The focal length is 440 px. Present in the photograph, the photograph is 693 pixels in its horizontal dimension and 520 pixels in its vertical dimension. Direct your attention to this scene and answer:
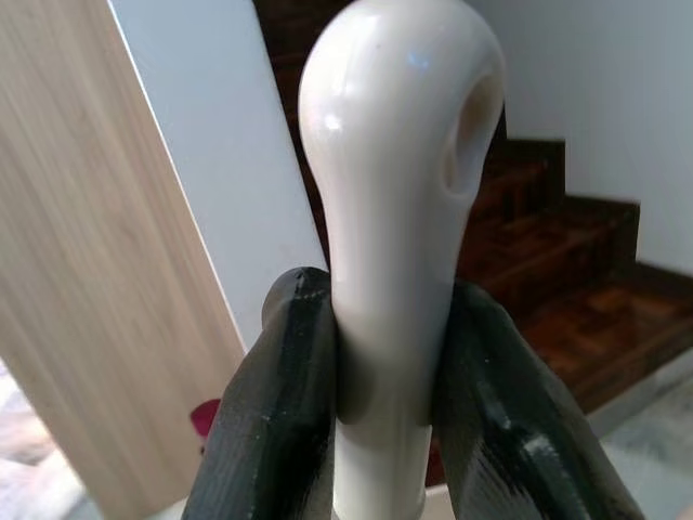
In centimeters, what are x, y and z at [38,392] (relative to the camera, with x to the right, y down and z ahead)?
(-68.0, 29.7, 96.0)

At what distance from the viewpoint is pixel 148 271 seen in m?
0.975

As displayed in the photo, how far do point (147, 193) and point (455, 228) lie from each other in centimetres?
98.2

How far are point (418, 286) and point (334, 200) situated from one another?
0.060ft

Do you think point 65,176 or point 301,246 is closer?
point 301,246

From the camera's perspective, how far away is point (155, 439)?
107.9 centimetres

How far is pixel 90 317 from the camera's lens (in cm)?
95.9

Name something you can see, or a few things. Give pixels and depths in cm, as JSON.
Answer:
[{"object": "broom", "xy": [397, 216], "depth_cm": 6.2}]

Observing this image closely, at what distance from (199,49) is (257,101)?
86 mm

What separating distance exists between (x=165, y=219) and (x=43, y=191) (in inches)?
9.01

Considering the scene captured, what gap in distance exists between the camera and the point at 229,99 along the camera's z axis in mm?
550

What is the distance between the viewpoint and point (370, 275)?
67 millimetres

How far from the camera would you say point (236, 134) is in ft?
1.852

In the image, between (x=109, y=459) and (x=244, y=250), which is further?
(x=109, y=459)

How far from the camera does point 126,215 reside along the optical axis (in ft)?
3.057

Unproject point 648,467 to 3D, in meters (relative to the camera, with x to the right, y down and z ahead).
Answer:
(0.592, 0.420, 0.878)

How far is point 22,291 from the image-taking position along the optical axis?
0.910m

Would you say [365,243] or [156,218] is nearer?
[365,243]
